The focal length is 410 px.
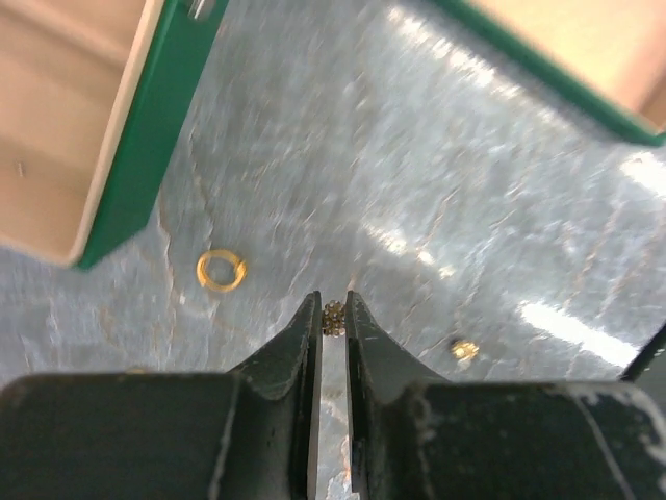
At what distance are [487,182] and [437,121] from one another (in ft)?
0.134

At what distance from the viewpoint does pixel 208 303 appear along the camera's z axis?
21.6cm

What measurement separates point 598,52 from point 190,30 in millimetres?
177

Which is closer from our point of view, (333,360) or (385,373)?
(385,373)

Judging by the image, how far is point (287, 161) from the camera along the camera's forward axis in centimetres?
19.6

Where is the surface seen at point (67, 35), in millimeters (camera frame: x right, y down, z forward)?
(-111, -88, 165)

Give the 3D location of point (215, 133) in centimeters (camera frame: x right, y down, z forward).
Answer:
(-5.7, -5.5, 18.9)

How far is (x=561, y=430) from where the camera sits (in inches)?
1.24

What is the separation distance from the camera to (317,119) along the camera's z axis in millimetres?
190

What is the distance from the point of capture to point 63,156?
182 mm

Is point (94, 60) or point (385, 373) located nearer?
point (385, 373)

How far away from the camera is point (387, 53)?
0.601ft

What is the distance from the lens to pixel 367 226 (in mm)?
209

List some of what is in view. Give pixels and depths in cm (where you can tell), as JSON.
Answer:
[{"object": "plain gold ring", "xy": [221, 271]}, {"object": "grey table", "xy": [468, 188], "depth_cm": 20.6}]

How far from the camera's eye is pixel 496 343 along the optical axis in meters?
0.238

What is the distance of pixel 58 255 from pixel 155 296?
75mm

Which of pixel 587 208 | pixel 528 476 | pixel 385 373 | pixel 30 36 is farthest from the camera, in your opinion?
pixel 587 208
